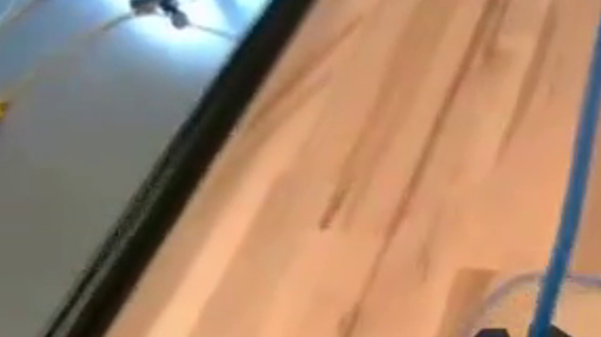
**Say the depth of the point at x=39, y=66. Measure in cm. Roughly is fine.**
That's 278 cm.

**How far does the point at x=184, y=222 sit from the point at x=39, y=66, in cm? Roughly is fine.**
Close to 254 cm.

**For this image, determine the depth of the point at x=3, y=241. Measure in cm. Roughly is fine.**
209 cm or so.

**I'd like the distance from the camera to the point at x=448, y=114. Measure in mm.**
Somewhere near 383 mm.

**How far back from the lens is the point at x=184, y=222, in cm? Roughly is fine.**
Looks like 42 cm.

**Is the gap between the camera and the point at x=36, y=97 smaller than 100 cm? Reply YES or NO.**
NO

